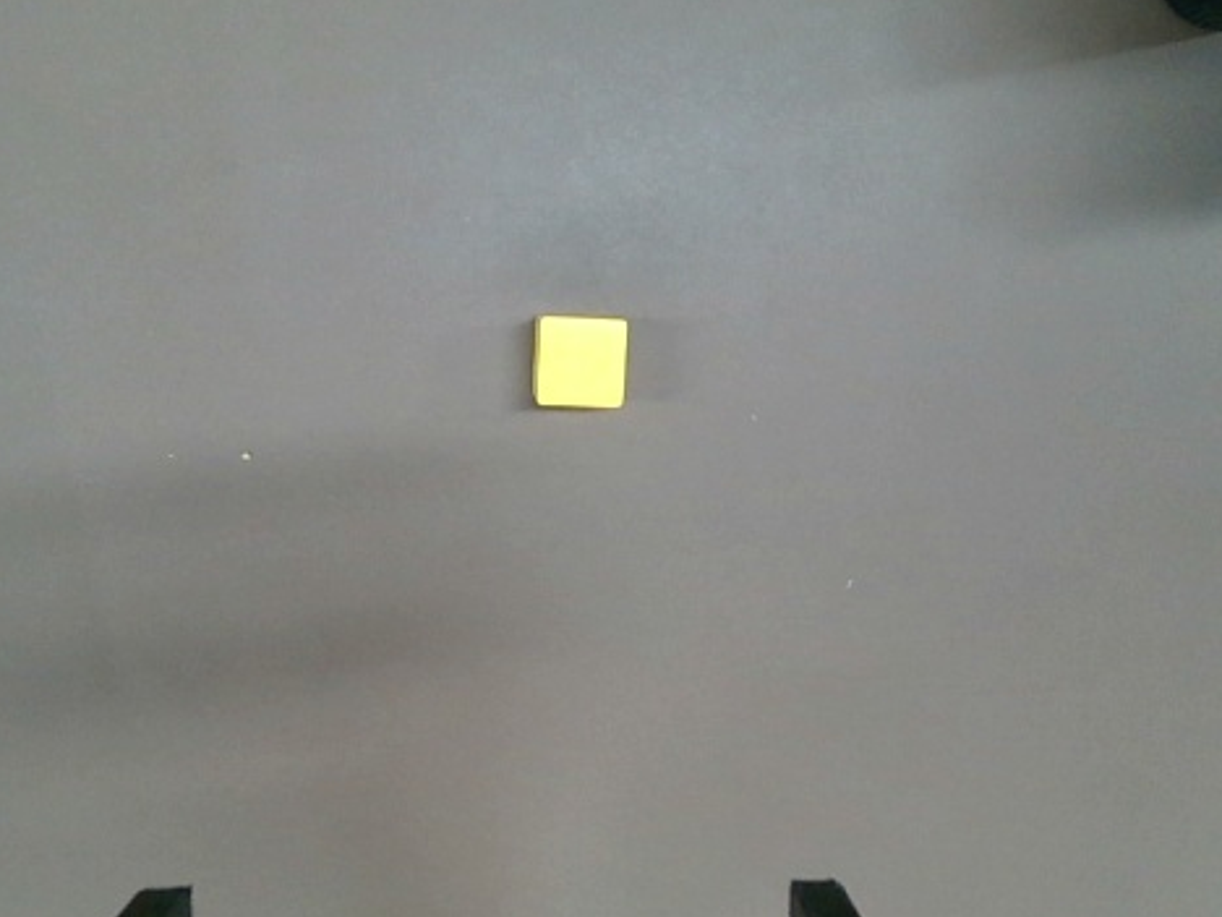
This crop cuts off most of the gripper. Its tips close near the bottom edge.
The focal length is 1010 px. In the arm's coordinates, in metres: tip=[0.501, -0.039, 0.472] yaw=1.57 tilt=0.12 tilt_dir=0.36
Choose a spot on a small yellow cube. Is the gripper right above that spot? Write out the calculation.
Small yellow cube: at (580, 348)
Where the gripper would land: (502, 460)
Gap right in the picture ≈ 0.046 m
Gap up in the picture ≈ 0.069 m
Picture right, in the arm's axes = (cos(yaw), sin(yaw)) = (cos(1.57), sin(1.57)) = (0.001, 1.000)
Picture up, in the arm's axes = (-sin(yaw), cos(yaw)) = (-1.000, 0.001)
Move = gap right · picture right + gap up · picture up = 0.046 · (0.001, 1.000) + 0.069 · (-1.000, 0.001) = (-0.069, 0.046) m
Target = tip + move = (0.501, -0.039) + (-0.069, 0.046) = (0.432, 0.007) m
Length of the move = √((-0.069)² + 0.046²) = 0.083 m
Lined up (within 0.02 m)? 0.083 ≥ 0.02, so no
